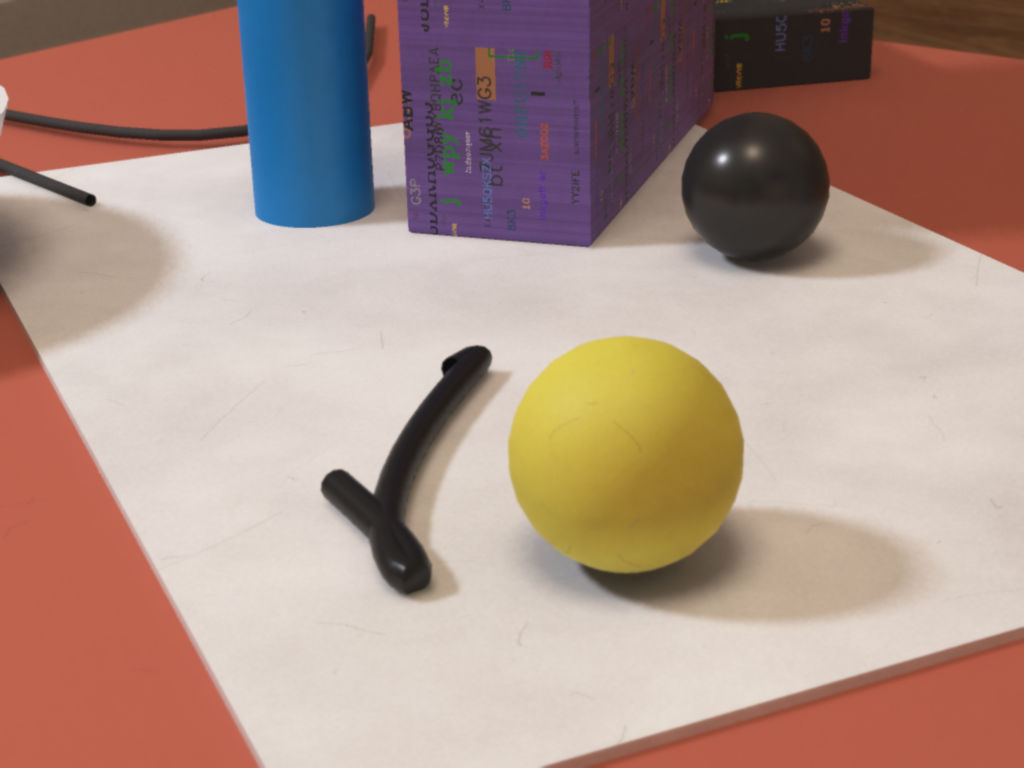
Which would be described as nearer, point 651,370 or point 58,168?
point 651,370

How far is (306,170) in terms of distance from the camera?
0.505 meters

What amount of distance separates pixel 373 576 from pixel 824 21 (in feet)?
1.333

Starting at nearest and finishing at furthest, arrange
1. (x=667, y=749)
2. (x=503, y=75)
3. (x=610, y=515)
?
1. (x=667, y=749)
2. (x=610, y=515)
3. (x=503, y=75)

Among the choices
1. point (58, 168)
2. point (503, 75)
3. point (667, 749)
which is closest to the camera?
point (667, 749)

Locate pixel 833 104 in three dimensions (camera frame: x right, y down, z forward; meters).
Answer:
(0.118, -0.103, 0.640)

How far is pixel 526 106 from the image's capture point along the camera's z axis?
0.479 meters

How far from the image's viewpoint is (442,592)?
0.315 metres

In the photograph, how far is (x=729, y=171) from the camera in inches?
17.89

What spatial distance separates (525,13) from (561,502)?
0.676 ft

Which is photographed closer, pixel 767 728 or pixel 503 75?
pixel 767 728

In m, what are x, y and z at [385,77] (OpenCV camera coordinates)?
(-0.050, -0.122, 0.696)

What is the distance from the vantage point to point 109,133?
610mm

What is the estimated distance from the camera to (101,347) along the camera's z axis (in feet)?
1.407

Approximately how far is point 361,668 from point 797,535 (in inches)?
3.57

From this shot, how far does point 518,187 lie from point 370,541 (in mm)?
186

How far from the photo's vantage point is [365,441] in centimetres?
37.5

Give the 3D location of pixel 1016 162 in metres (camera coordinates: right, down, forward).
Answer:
(0.164, -0.072, 0.566)

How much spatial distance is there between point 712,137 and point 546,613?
193 mm

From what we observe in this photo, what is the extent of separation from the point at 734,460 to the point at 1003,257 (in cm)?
20.6

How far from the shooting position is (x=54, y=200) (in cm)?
54.4

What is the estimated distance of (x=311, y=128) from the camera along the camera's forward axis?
501 millimetres

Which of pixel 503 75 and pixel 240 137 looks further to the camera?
pixel 240 137
